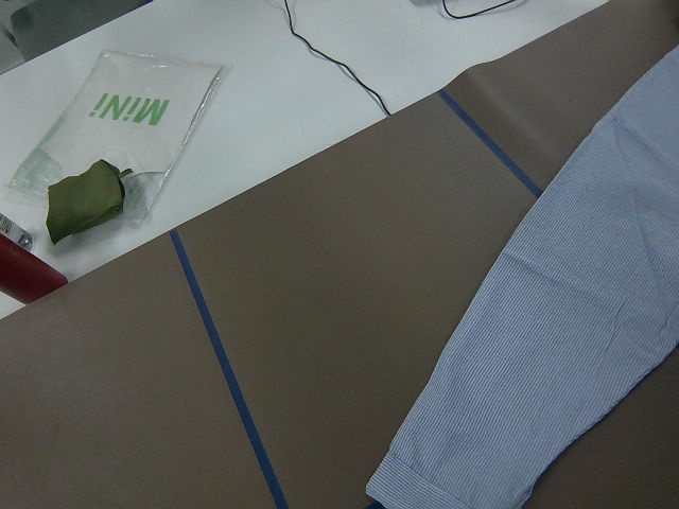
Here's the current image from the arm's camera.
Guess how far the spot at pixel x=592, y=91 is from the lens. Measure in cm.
62.3cm.
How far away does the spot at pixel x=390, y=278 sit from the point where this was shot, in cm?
54.8cm.
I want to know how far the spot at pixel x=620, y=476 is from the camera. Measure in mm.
422mm.
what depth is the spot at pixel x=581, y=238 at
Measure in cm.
53.0cm.
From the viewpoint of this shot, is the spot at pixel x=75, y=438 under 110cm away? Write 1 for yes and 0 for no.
1
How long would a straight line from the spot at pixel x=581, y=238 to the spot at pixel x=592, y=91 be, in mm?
219mm.
